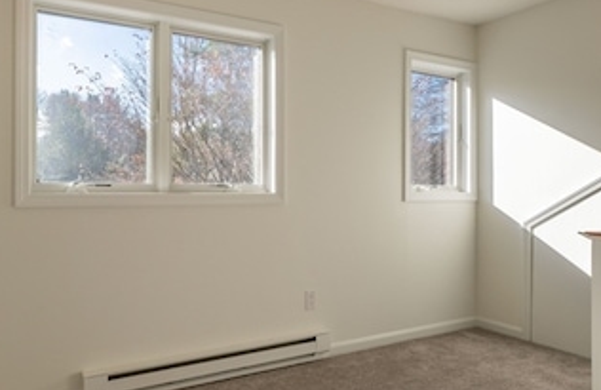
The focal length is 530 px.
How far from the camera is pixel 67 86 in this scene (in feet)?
9.11

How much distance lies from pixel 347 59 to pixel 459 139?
4.33ft

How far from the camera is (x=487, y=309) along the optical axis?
4358mm

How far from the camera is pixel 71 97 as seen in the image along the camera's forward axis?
2.79m

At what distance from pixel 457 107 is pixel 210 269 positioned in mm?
2593

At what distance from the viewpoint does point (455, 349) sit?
12.6 ft

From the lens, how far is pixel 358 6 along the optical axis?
3822mm

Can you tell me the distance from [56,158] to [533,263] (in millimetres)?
3342

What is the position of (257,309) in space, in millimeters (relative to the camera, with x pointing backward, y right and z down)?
(-3312, -283, 722)

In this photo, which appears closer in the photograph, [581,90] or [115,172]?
[115,172]

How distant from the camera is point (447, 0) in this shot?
3.90 metres

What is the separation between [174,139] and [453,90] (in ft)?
8.32

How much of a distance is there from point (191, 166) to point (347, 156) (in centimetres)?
115

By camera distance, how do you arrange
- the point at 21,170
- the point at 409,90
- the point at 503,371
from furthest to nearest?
the point at 409,90, the point at 503,371, the point at 21,170

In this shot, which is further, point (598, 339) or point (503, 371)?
point (503, 371)

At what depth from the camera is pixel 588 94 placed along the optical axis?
3700mm

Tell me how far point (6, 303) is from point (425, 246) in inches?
116

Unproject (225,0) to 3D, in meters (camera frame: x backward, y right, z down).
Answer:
(-3.20, -0.47, -1.19)

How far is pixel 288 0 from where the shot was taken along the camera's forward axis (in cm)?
347

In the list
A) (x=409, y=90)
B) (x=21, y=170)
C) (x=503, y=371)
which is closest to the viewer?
(x=21, y=170)

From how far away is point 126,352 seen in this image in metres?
2.82

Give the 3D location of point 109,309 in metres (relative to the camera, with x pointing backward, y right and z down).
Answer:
(-2.78, -1.04, 0.62)

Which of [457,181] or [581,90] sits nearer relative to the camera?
[581,90]
